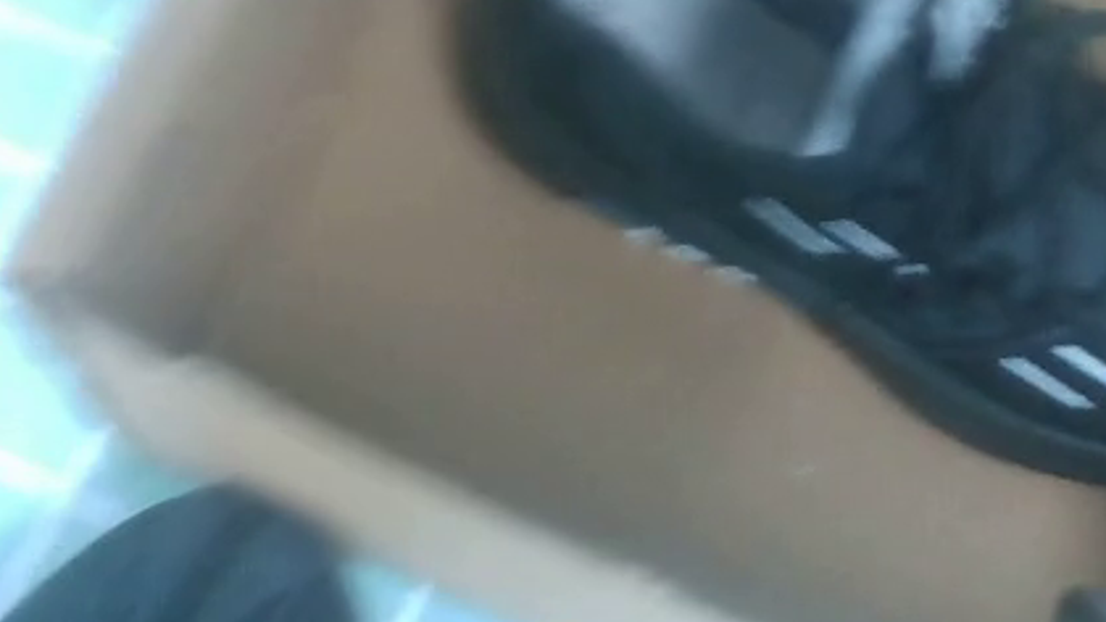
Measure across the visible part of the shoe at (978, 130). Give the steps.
Real size ≈ 9.9 cm
Opposite edges: (846, 347), (1055, 5)
Size in pixels = √((1055 - 846)² + (347 - 5)²) = 401 px
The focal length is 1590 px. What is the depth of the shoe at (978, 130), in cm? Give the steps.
Distance from the camera = focal length × real size / size in pixels = 1590 × 9.9 / 401 = 39.3 cm
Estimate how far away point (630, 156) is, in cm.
41.0
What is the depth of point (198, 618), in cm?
38.3
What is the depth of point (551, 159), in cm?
43.8
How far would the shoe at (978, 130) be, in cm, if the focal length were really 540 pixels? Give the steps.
Distance from the camera = focal length × real size / size in pixels = 540 × 9.9 / 401 = 13.3 cm
